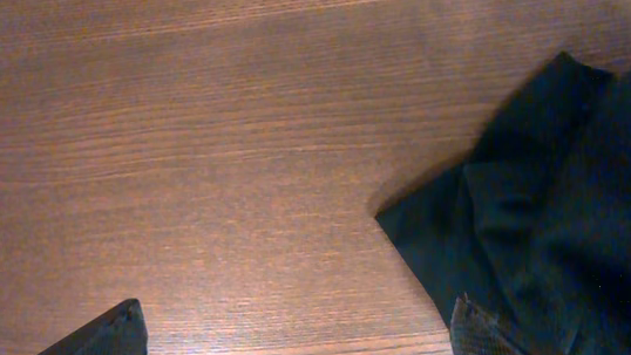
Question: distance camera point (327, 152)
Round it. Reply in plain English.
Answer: Approximately 0.28 m.

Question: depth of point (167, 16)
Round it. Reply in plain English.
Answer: Close to 0.29 m.

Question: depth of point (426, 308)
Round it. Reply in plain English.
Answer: About 0.28 m from the camera.

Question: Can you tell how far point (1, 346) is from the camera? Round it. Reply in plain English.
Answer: Looks like 0.30 m.

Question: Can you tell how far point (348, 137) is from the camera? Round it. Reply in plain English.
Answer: About 0.28 m from the camera.

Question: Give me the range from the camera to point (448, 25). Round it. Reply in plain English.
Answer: Depth: 0.27 m.

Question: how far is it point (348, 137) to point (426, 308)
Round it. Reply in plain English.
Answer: approx 0.14 m

